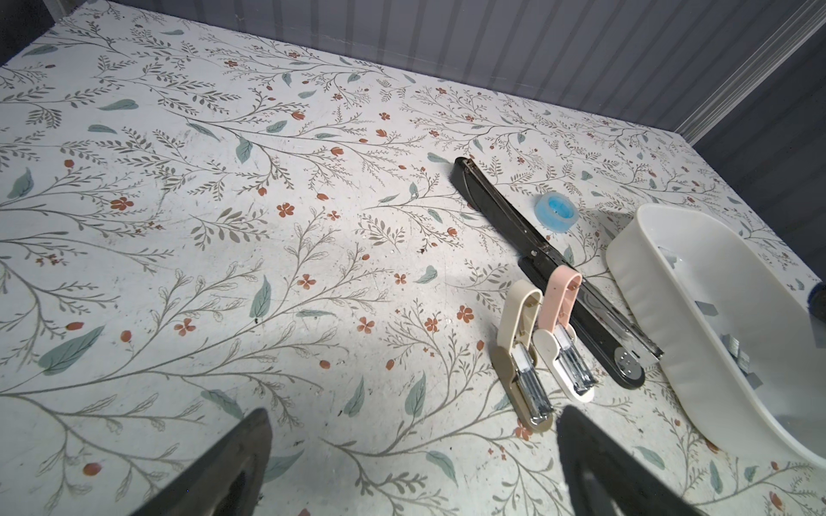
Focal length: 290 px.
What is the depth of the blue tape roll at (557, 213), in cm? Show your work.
Actual span ≈ 5.0 cm
Edges: (541, 197), (570, 226)
Apparent span = √((570 − 541)² + (226 − 197)²) = 41 px
Distance = focal length × actual span / apparent span = 290 × 5.0 / 41 = 35.4 cm
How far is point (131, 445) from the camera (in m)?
0.17
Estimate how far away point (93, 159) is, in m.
0.26
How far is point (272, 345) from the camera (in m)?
0.22
